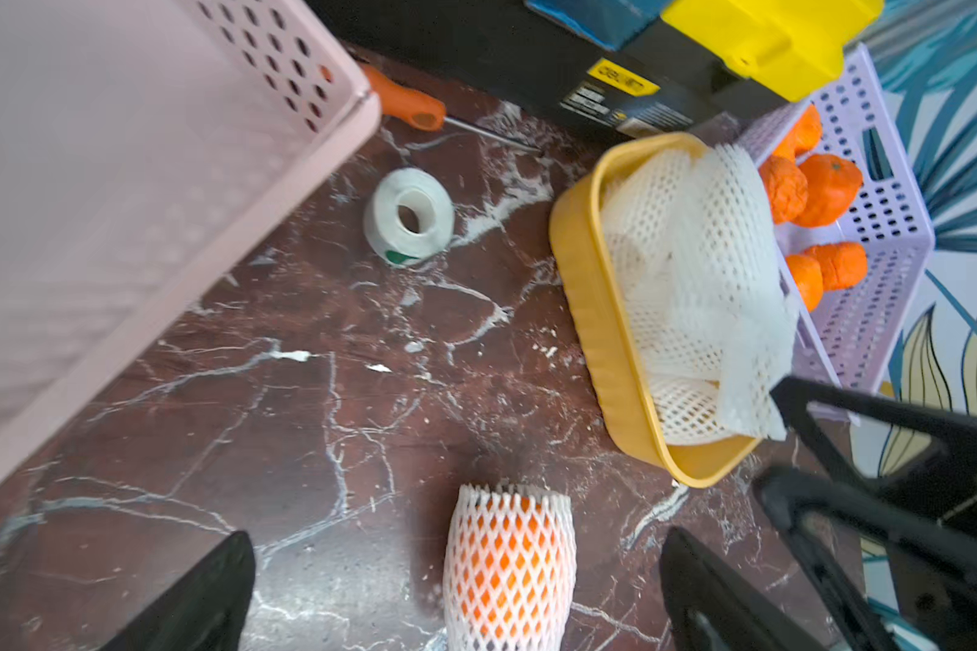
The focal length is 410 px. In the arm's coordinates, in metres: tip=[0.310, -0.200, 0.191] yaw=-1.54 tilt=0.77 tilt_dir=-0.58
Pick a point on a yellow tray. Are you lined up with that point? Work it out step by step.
Yellow tray: at (696, 465)
Going straight down, the gripper lands at: (316, 440)
Gap right in the picture ~ 0.266 m
Gap up in the picture ~ -0.028 m
Picture right, in the arm's axes = (cos(yaw), sin(yaw)) = (cos(-1.54), sin(-1.54)) = (0.031, -1.000)
Picture up, in the arm's axes = (-sin(yaw), cos(yaw)) = (1.000, 0.031)
Move = gap right * picture right + gap up * picture up = 0.266 * (0.031, -1.000) + (-0.028) * (1.000, 0.031) = (-0.020, -0.267) m
New position = tip + move = (0.310, -0.200) + (-0.020, -0.267) = (0.290, -0.467) m
Distance to move = sqrt((-0.020)**2 + (-0.267)**2) = 0.268 m
Lined up (within 0.02 m)? 0.268 >= 0.02, so no
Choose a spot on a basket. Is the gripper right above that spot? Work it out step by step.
Basket: at (142, 120)
Going straight down, the gripper lands at: (316, 440)
Gap right in the picture ~ -0.097 m
Gap up in the picture ~ 0.165 m
Picture right, in the arm's axes = (cos(yaw), sin(yaw)) = (cos(-1.54), sin(-1.54)) = (0.031, -1.000)
Picture up, in the arm's axes = (-sin(yaw), cos(yaw)) = (1.000, 0.031)
Move = gap right * picture right + gap up * picture up = -0.097 * (0.031, -1.000) + 0.165 * (1.000, 0.031) = (0.162, 0.102) m
New position = tip + move = (0.310, -0.200) + (0.162, 0.102) = (0.472, -0.098) m
Distance to move = sqrt(0.162**2 + 0.102**2) = 0.191 m
Lined up (within 0.02 m)? 0.191 >= 0.02, so no
